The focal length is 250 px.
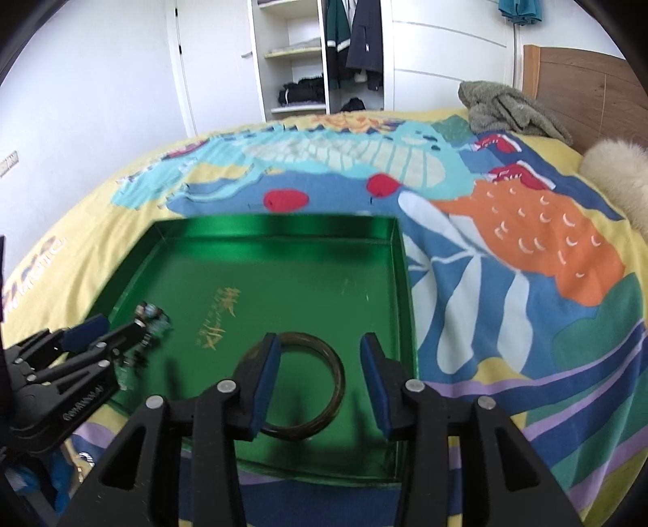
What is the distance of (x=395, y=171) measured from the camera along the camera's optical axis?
0.36m

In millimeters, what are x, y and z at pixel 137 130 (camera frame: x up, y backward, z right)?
(1182, -1389, -1519)

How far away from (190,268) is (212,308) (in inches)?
2.71

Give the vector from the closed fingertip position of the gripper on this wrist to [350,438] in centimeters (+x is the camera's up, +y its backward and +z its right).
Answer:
(-6.6, -0.1, 1.8)

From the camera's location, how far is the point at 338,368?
0.15m

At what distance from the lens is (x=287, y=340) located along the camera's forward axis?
17.5cm

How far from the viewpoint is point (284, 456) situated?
12.3 centimetres

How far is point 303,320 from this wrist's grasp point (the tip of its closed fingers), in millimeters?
66

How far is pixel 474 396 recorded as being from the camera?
0.415 ft

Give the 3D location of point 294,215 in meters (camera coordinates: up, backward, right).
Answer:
(0.058, -0.243, -0.026)

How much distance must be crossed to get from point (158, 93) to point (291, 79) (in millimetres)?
1257

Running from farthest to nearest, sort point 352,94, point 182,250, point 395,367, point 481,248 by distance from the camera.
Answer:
point 352,94
point 182,250
point 481,248
point 395,367

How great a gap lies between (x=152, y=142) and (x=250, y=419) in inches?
95.51

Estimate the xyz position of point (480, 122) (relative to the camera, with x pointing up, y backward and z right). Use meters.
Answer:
(0.370, -0.434, 0.394)

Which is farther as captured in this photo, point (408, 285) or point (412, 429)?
point (408, 285)

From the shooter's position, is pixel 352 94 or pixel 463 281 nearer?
pixel 463 281

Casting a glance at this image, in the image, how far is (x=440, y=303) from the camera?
186 mm

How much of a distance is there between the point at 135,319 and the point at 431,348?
0.26 meters

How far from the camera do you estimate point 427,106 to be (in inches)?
39.61

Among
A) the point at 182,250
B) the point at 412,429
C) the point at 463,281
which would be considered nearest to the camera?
the point at 412,429

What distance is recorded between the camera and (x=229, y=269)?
23.9 centimetres

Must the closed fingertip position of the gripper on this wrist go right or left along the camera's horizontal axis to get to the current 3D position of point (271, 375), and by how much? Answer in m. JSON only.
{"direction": "left", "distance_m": 0.022}

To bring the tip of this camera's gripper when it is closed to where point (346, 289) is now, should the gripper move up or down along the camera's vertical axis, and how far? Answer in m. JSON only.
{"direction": "up", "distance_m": 0.023}

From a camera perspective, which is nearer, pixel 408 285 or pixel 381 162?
pixel 408 285

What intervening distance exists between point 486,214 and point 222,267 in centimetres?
32.0

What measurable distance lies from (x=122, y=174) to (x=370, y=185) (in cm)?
96.0

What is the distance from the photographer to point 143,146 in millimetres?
1515
